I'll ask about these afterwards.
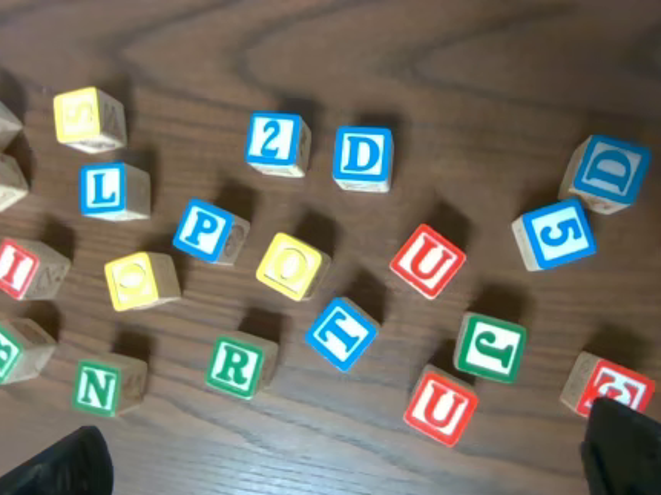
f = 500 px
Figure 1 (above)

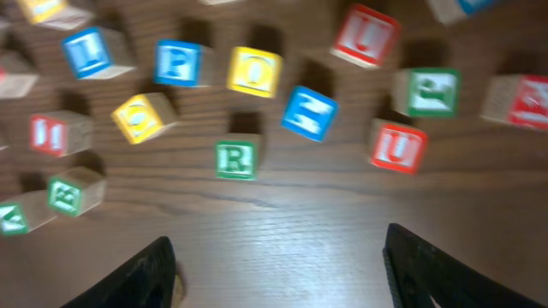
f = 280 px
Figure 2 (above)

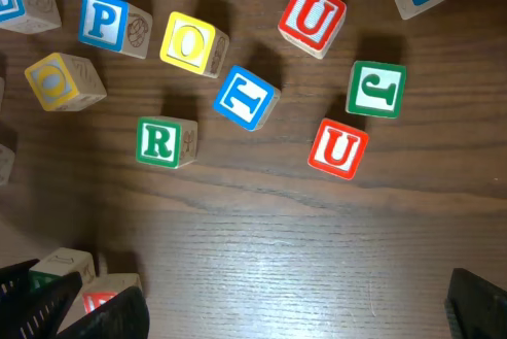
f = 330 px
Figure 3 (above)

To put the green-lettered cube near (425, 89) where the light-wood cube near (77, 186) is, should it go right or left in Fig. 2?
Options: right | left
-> left
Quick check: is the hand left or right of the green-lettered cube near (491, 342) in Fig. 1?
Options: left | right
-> left
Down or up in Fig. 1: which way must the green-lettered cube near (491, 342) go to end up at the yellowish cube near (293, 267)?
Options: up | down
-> up
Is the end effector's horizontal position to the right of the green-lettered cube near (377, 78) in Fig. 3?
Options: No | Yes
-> No
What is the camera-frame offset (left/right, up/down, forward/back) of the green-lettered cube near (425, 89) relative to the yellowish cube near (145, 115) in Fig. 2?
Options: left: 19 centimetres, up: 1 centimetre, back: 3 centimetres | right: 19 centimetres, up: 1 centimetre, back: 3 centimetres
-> right: 19 centimetres, up: 1 centimetre, back: 3 centimetres
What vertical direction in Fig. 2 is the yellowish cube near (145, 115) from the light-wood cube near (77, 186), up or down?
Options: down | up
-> up
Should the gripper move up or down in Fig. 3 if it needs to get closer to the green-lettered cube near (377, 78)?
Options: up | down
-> up
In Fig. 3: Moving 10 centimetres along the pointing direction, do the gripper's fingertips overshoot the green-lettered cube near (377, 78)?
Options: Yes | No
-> No
